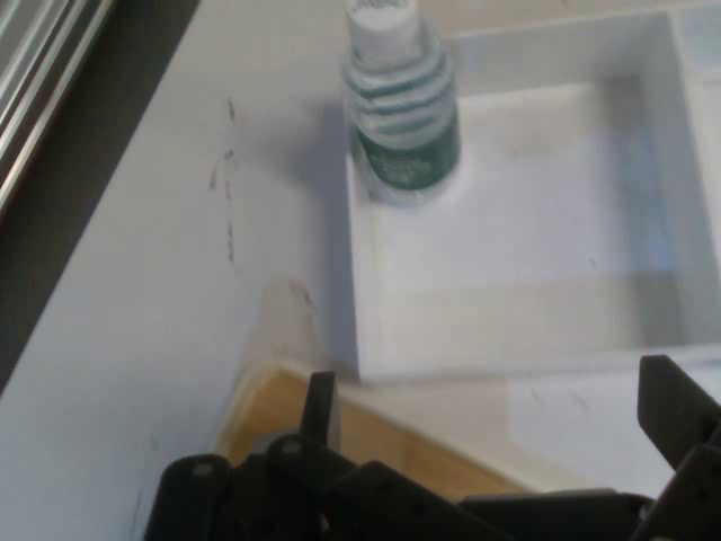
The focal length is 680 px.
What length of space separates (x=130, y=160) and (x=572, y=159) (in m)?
0.317

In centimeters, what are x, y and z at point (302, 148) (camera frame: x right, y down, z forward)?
(-4.2, -8.8, 49.1)

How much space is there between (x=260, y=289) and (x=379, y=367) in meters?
0.130

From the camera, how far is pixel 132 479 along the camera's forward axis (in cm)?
45.4

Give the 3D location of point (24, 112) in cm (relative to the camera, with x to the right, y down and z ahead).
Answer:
(-29.0, -13.6, 59.2)

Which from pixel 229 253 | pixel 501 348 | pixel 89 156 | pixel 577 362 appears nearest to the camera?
pixel 577 362

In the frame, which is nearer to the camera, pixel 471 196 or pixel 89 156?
pixel 471 196

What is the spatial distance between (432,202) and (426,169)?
6.4 cm

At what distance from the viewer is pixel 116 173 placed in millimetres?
508

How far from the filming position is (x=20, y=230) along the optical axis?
0.584 m

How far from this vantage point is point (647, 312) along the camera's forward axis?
43.1 centimetres

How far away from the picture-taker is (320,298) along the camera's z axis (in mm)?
465

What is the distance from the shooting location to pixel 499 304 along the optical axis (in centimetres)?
44.5

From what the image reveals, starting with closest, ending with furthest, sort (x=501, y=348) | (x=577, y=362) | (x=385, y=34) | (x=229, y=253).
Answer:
(x=385, y=34), (x=577, y=362), (x=501, y=348), (x=229, y=253)

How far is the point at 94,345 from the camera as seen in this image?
47.9 centimetres

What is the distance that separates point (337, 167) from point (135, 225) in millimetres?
152

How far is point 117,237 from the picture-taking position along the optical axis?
496 mm

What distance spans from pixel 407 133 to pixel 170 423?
0.251m

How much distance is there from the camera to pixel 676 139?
426 millimetres

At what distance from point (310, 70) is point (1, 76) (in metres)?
0.281

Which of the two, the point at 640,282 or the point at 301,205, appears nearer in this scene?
the point at 640,282

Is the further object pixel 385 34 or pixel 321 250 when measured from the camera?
pixel 321 250

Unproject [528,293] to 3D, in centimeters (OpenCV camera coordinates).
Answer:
(10.9, 1.6, 44.4)
